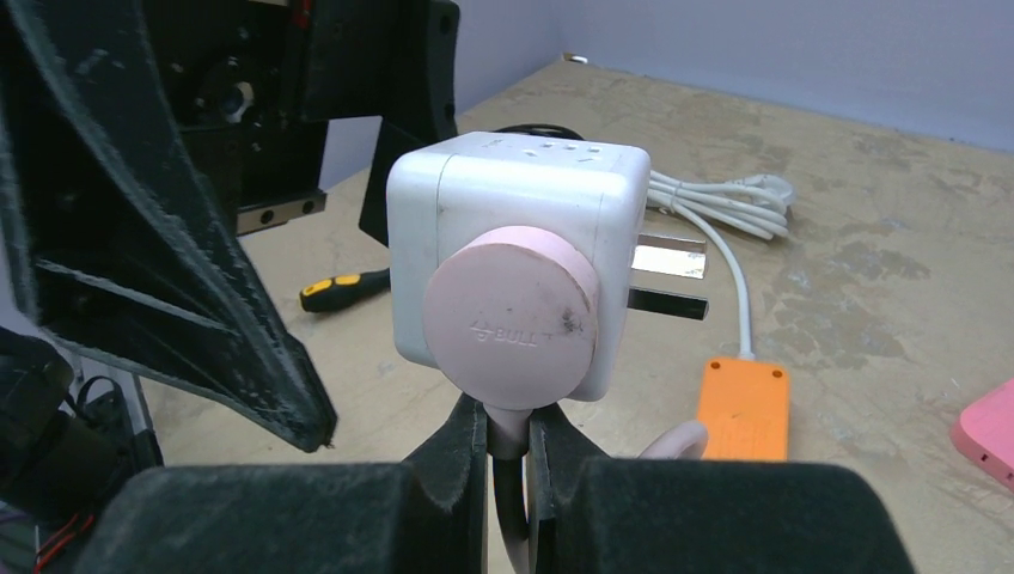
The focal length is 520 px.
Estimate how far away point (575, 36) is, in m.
0.832
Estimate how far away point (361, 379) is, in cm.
43.2
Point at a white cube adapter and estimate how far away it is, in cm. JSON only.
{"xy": [515, 208], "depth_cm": 10.8}
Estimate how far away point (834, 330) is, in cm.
36.6
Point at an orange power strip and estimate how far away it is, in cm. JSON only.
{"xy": [744, 389], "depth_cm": 31.5}
